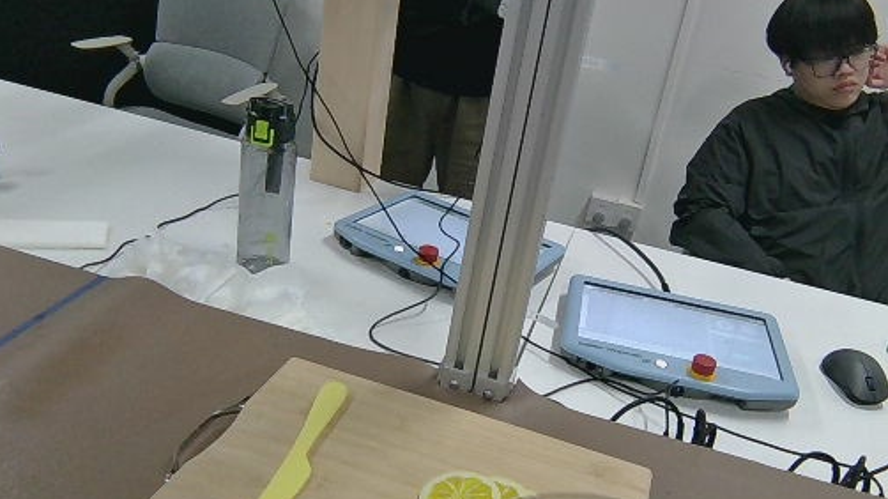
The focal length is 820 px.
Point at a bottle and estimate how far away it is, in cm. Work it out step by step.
Location: (267, 137)
Edges: (239, 183), (292, 185)
Span in the image = sqrt((292 - 239)^2 + (185 - 183)^2) = 53 px
True span: about 6.5 cm
Depth = focal length * true span / span in the image = 820 * 6.5 / 53 = 100.6 cm
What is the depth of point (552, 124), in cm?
63.1
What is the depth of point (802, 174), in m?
1.72
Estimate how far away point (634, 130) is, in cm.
257.5
